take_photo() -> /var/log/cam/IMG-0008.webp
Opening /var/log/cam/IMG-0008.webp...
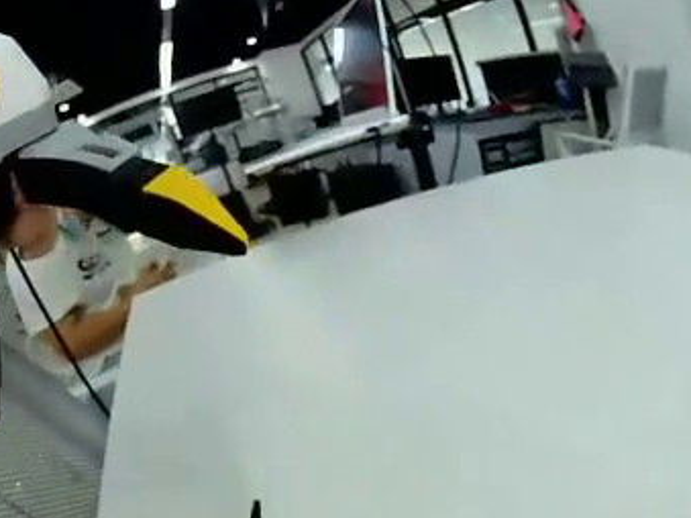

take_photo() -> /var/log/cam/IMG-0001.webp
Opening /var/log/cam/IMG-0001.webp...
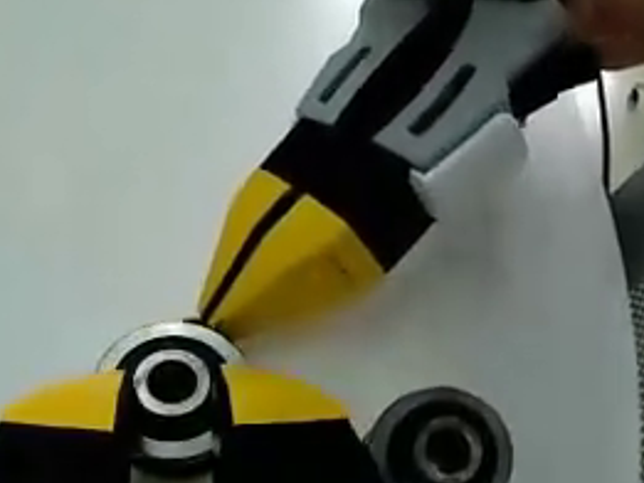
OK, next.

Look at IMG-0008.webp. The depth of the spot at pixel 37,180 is 6.2 inches.
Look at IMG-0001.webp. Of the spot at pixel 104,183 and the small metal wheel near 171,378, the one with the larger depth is the spot at pixel 104,183.
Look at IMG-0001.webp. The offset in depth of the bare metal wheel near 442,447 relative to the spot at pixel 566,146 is -5.3 inches.
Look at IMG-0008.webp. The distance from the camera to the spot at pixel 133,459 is 7.9 inches.
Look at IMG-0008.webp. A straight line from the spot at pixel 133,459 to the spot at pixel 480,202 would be 18.8 inches long.
